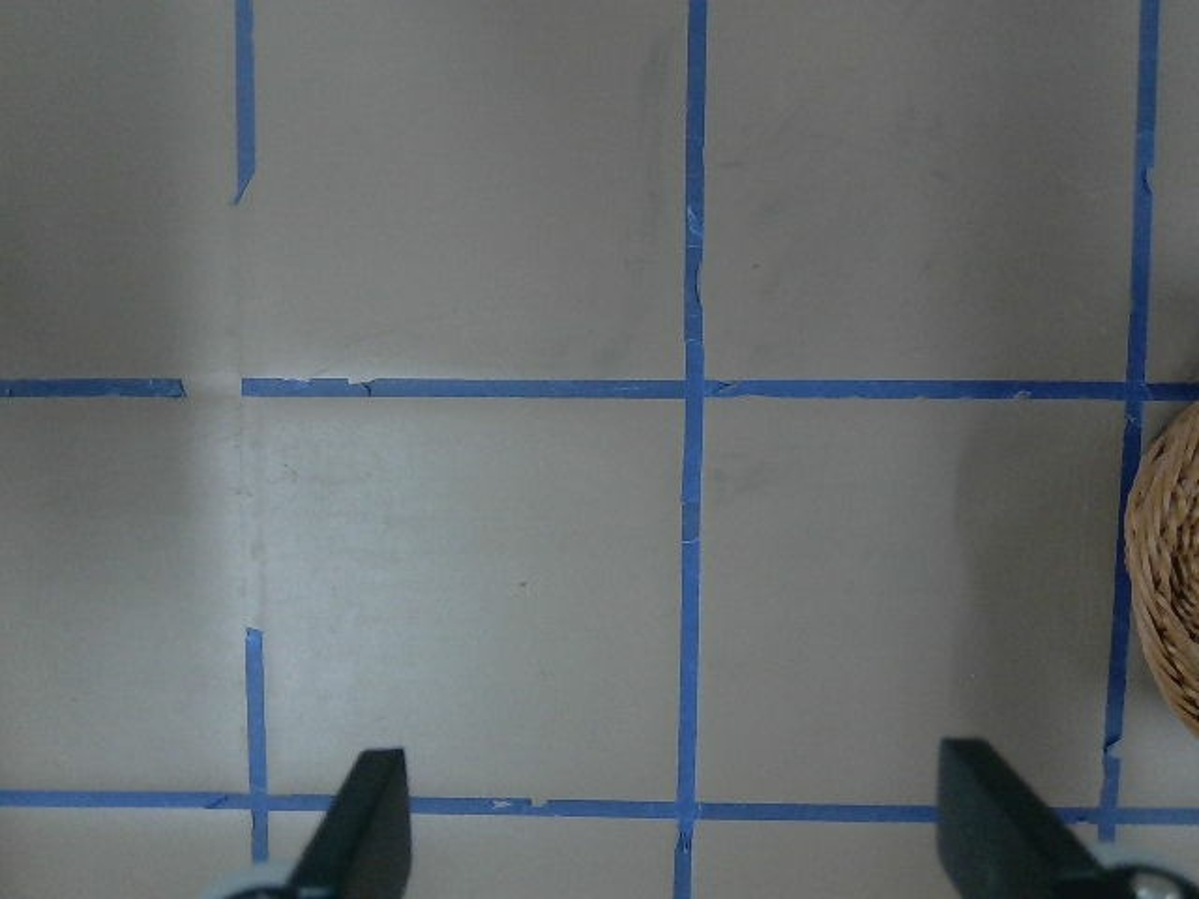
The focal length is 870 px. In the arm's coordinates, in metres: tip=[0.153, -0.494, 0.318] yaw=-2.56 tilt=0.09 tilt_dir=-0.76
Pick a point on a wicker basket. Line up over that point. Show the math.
Wicker basket: at (1164, 501)
Spot straight below the gripper: (643, 546)
Offset right in the picture ~ 0.241 m
Offset up in the picture ~ 0.026 m
Picture right, in the arm's axes = (cos(yaw), sin(yaw)) = (cos(-2.56), sin(-2.56)) = (-0.836, -0.549)
Picture up, in the arm's axes = (-sin(yaw), cos(yaw)) = (0.549, -0.836)
Move = offset right * picture right + offset up * picture up = 0.241 * (-0.836, -0.549) + 0.026 * (0.549, -0.836) = (-0.187, -0.154) m
New position = tip + move = (0.153, -0.494) + (-0.187, -0.154) = (-0.034, -0.648) m
Length of the move = sqrt((-0.187)**2 + (-0.154)**2) = 0.242 m
Lined up already (within 0.02 m)? 0.242 >= 0.02, so no
